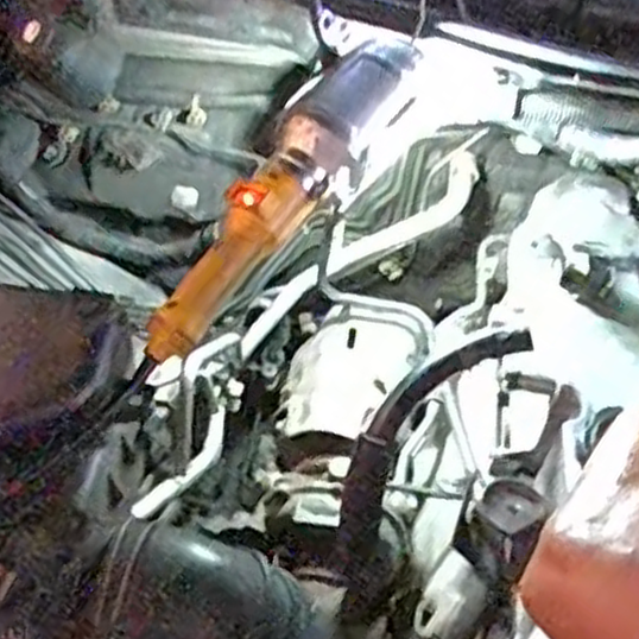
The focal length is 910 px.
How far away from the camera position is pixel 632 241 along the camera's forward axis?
72.4 cm

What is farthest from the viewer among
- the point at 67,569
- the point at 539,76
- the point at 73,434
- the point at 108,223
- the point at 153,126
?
the point at 108,223

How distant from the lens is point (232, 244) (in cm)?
61.7

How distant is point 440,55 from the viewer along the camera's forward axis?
27.32 inches

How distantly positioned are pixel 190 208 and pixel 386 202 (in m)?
0.220

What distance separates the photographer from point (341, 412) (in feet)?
2.565

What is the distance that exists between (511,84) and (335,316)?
29.6 cm

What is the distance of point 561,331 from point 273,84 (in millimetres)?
360

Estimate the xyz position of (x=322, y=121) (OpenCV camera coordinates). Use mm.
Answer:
(2, -141, 641)

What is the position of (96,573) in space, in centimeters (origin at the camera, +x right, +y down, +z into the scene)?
(-12.4, 14.0, 50.7)

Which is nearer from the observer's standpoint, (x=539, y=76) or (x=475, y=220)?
(x=539, y=76)

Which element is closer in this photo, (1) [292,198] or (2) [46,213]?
(1) [292,198]

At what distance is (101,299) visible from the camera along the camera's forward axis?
580mm

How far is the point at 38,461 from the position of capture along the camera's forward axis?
1.756ft

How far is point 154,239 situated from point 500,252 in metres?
0.402

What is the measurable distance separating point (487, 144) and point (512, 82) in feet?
0.676

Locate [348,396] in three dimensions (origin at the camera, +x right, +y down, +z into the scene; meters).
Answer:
(0.025, 0.067, 0.797)

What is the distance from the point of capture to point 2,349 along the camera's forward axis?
22.28 inches

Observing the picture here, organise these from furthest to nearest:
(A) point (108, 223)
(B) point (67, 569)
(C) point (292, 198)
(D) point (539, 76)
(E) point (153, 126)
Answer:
(A) point (108, 223) > (E) point (153, 126) > (D) point (539, 76) > (C) point (292, 198) > (B) point (67, 569)

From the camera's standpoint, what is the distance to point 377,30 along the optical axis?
714 millimetres

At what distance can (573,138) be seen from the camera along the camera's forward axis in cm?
73.0

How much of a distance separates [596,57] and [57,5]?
0.472 m

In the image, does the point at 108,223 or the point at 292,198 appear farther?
the point at 108,223
